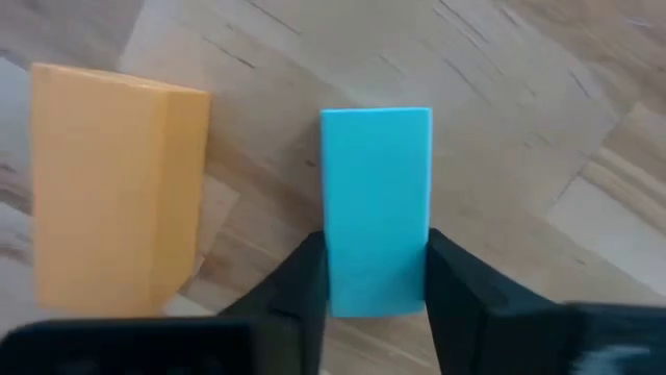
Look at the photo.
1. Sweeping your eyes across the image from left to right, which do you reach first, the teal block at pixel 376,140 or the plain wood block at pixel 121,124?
the plain wood block
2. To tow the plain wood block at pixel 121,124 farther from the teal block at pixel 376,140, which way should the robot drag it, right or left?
left
